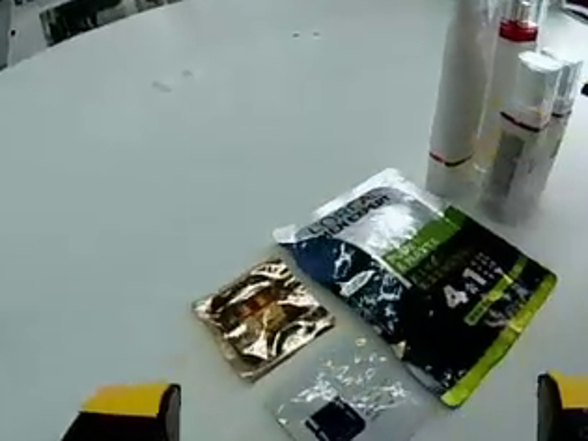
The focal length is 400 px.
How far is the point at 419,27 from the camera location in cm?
62.3

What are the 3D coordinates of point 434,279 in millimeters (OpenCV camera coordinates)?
(85, 37, 229)

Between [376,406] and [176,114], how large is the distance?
0.364 meters

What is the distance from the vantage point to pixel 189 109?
42.8 centimetres

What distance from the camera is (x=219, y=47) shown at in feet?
1.920

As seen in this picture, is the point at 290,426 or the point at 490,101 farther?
the point at 490,101

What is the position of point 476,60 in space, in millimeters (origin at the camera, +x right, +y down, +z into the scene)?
(112, -100, 212)

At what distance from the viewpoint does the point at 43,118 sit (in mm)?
471

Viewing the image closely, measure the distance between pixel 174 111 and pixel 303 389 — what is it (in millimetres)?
349

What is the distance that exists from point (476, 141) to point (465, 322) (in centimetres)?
13.0

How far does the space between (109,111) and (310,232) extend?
34.2cm

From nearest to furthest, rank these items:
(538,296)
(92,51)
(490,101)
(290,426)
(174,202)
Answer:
1. (290,426)
2. (538,296)
3. (490,101)
4. (174,202)
5. (92,51)

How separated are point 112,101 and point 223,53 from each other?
18.6cm

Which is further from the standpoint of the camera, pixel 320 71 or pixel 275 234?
pixel 320 71

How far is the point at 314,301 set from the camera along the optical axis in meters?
0.232

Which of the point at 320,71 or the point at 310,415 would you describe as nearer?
the point at 310,415

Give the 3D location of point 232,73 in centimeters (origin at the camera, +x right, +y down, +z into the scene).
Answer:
(-8.5, -19.1, 49.3)

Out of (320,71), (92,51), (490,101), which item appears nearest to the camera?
(490,101)

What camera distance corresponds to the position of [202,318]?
0.230m

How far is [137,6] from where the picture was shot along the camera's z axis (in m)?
2.843

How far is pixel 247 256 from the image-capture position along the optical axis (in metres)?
0.263

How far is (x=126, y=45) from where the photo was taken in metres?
0.671

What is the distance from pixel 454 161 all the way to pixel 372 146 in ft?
0.314
